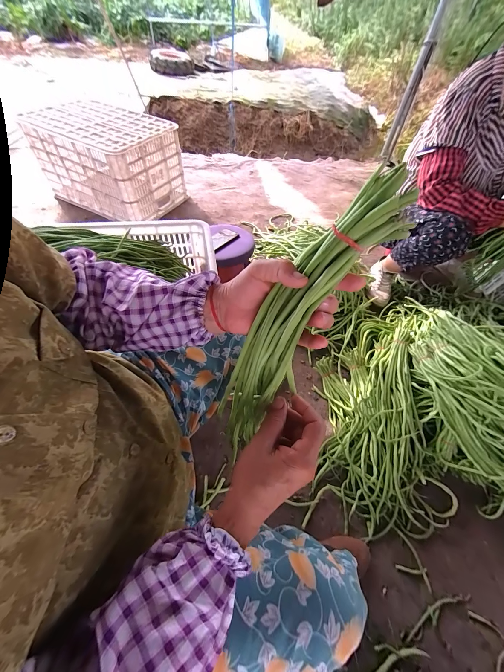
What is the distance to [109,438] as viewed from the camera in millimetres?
252

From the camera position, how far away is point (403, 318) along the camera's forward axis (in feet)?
3.23

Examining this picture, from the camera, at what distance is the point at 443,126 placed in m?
0.74

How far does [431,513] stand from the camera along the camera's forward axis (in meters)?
0.68

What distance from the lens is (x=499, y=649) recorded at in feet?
1.83

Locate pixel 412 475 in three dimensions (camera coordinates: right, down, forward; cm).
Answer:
(43.1, 37.4, 68.6)

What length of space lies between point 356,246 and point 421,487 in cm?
78.2

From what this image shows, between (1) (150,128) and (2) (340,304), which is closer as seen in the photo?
(2) (340,304)

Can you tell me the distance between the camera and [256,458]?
248 mm

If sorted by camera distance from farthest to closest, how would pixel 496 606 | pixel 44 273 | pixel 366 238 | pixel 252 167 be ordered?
pixel 252 167
pixel 496 606
pixel 44 273
pixel 366 238

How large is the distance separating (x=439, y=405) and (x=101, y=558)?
78.3 centimetres

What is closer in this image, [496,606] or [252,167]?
[496,606]

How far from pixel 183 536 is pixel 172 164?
4.712 ft

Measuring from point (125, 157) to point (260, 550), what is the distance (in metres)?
1.25

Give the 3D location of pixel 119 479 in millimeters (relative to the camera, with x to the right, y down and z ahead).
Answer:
(-131, 141, 251)

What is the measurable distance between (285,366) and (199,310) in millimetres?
114

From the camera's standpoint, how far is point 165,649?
0.618ft

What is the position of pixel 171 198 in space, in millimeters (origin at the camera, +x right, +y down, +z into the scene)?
(-407, -696, 1293)

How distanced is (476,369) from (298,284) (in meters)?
0.67

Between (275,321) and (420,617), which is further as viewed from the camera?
(420,617)

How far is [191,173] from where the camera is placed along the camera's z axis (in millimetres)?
1536

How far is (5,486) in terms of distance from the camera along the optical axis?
0.530ft

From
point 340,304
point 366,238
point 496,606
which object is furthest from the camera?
point 340,304
